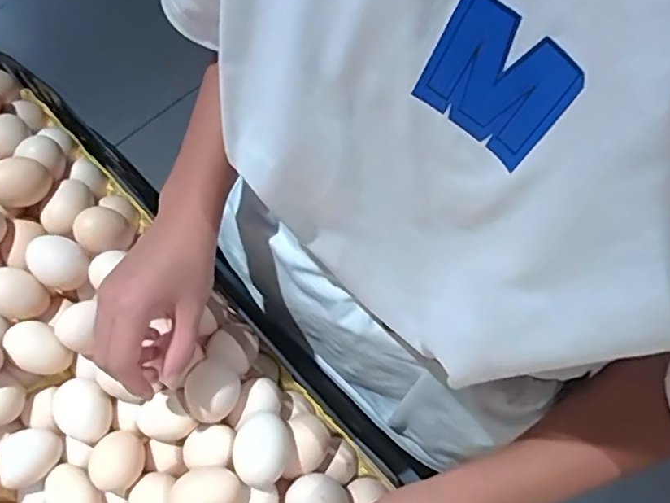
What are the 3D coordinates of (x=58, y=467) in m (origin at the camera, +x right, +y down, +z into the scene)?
(-0.225, 0.175, 0.440)

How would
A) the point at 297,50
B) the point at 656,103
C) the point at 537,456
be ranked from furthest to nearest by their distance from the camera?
1. the point at 537,456
2. the point at 297,50
3. the point at 656,103

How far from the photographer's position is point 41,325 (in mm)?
463

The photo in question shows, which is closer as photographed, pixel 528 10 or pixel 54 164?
pixel 528 10

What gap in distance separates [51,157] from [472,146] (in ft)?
1.377

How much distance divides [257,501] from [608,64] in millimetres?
381

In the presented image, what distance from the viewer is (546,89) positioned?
20.0 cm

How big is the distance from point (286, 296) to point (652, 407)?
0.273 m

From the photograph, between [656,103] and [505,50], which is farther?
[505,50]

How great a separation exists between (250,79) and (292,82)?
0.026 metres

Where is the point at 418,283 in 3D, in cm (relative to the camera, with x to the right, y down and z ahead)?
(4.3, 1.7, 29.6)

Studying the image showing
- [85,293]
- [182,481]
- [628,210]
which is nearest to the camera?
[628,210]

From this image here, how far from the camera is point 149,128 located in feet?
5.192

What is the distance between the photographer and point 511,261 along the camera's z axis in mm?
239

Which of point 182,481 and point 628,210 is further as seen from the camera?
point 182,481

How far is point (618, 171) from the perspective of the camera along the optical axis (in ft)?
0.633

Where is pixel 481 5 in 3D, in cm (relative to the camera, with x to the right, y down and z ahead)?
(5.0, -8.4, 20.0)

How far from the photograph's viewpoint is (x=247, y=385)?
1.511 ft

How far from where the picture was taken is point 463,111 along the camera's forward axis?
22.7 centimetres

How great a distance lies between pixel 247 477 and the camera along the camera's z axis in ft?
1.350

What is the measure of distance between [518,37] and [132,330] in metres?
0.272

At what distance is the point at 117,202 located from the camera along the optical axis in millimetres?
531

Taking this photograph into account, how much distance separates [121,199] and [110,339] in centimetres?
21.9
